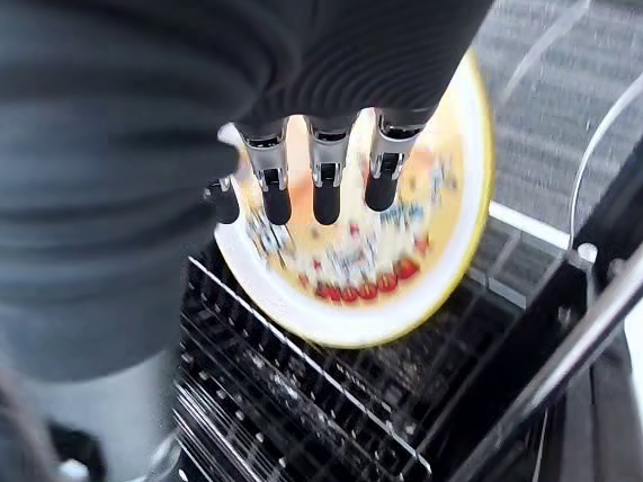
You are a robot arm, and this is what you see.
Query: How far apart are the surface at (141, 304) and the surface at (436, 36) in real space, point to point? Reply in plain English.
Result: Measured in 3D, the distance from the surface at (141, 304) to the surface at (436, 36) is 7.4 cm.
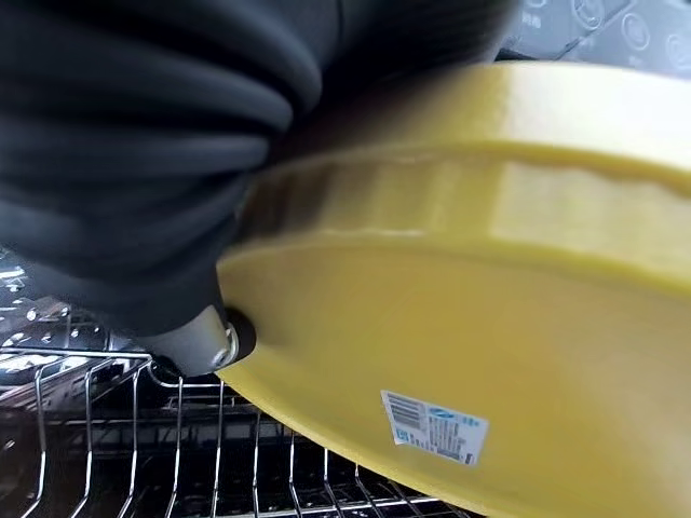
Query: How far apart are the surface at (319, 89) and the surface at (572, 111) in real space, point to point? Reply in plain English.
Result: Measured in 3D, the distance from the surface at (319, 89) to the surface at (572, 111) is 4.2 cm.
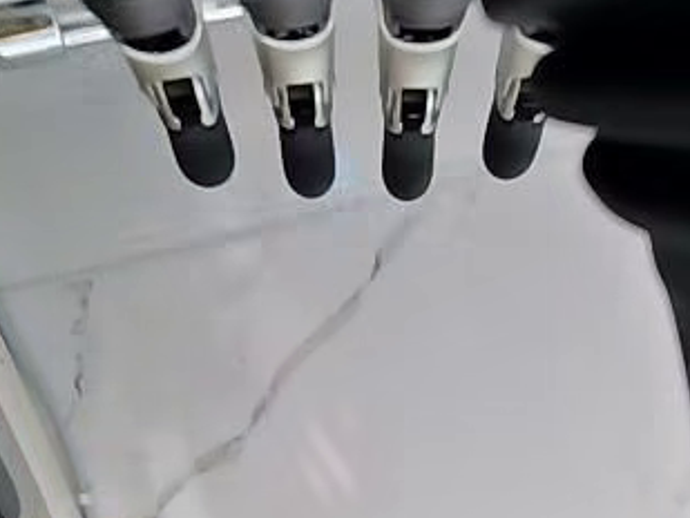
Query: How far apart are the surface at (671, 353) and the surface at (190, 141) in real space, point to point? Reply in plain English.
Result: Measured in 3D, the distance from the surface at (671, 353) to the surface at (190, 141) is 57.9 cm.
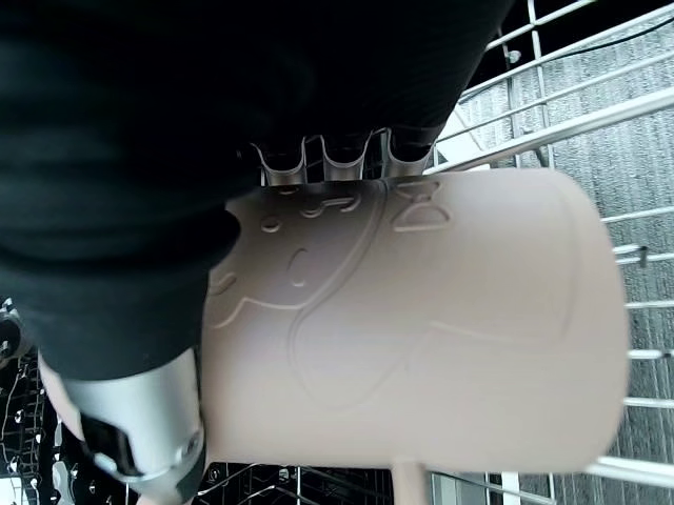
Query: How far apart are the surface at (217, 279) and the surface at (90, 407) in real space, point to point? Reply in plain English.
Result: Measured in 3D, the distance from the surface at (217, 279) to the surface at (90, 407) is 4.0 cm.
